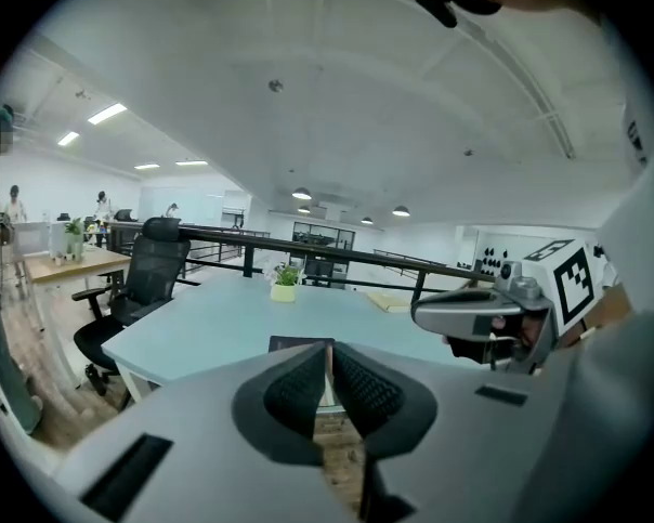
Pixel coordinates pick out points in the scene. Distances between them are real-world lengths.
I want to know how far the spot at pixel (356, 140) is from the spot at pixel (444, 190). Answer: 278.2 centimetres
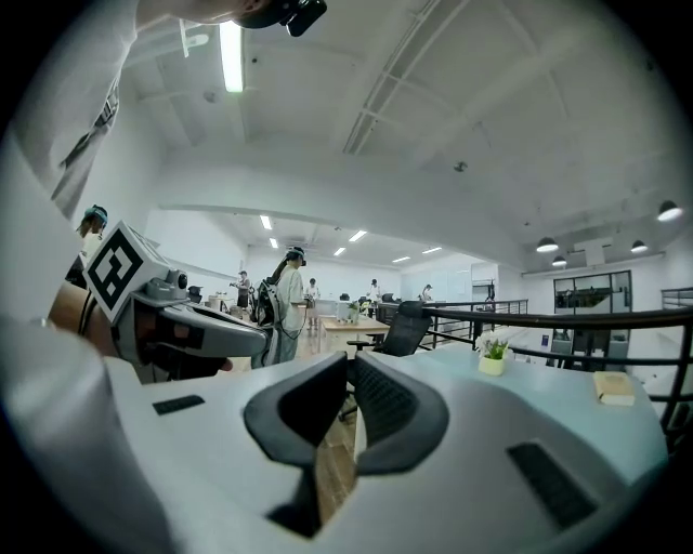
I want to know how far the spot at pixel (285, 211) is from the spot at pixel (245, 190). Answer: 67.9 centimetres
